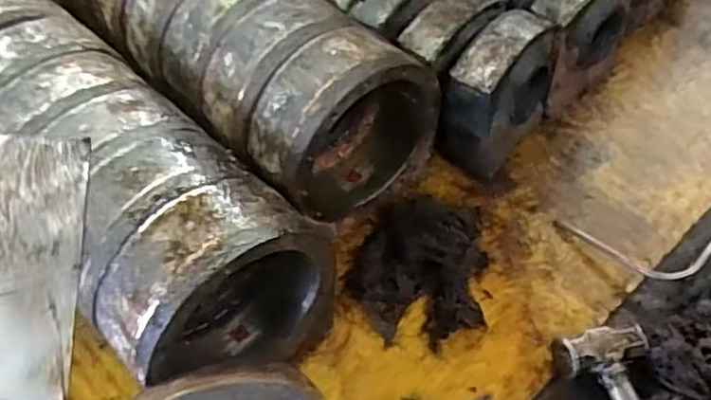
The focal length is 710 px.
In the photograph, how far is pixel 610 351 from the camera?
30.44 inches

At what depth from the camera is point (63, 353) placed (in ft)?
0.95

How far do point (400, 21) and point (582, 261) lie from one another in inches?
14.98

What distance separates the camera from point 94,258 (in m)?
0.68

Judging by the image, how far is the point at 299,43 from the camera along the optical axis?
0.80 meters

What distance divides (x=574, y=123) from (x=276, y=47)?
0.47m

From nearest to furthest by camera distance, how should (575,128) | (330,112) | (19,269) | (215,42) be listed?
(19,269), (330,112), (215,42), (575,128)

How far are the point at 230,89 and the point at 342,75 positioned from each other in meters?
0.14

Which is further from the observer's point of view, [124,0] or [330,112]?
[124,0]

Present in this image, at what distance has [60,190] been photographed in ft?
0.95

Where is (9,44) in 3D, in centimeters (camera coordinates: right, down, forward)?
(-39.3, -17.7, 81.1)

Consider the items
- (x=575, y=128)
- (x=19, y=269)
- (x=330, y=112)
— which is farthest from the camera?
(x=575, y=128)

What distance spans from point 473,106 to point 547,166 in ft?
0.60

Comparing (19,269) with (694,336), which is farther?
(694,336)

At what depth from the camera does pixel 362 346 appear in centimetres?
83.0

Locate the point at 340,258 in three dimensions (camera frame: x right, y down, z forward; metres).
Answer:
(-0.019, 0.075, 0.917)

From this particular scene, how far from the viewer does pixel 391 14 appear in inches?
35.98

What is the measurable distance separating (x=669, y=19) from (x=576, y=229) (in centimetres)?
44.4

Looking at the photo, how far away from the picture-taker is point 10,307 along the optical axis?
28.6cm

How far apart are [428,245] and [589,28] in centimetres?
34.8

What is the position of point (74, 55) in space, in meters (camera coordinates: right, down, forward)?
(-0.320, -0.164, 0.813)

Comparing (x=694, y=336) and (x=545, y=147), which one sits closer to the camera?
(x=694, y=336)

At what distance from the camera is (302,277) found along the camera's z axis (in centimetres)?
76.7
